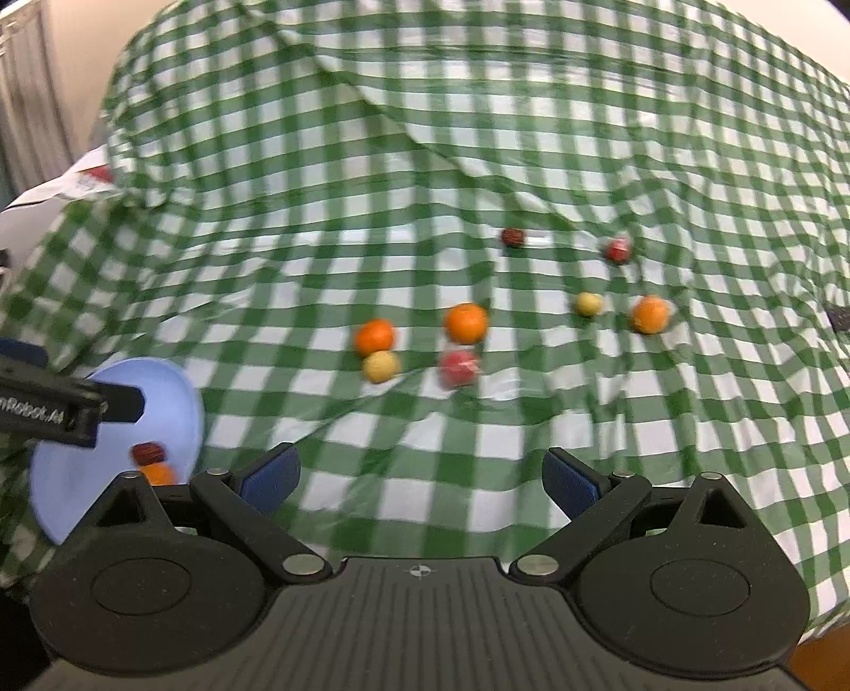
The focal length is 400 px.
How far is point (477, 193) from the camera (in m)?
0.48
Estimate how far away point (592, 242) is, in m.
0.46
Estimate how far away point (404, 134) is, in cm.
47.5
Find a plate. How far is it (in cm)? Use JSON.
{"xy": [176, 388], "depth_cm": 30.2}
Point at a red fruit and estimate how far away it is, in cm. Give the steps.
Position in the image: (458, 368)
Opposite edges: (439, 371), (477, 364)
Apparent span = √((477 - 439)² + (371 - 364)²) = 39 px
True span ≈ 3.0 cm
Depth = focal length · true span / apparent span = 400 · 3.0 / 39 = 30.8 cm
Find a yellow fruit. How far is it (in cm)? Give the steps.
Position in the image: (381, 365)
Opposite edges: (363, 373), (398, 359)
Apparent span = √((398 - 363)² + (373 - 359)²) = 38 px
True span ≈ 3.2 cm
Depth = focal length · true span / apparent span = 400 · 3.2 / 38 = 33.7 cm
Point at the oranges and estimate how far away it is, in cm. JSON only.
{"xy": [375, 336], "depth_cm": 33.5}
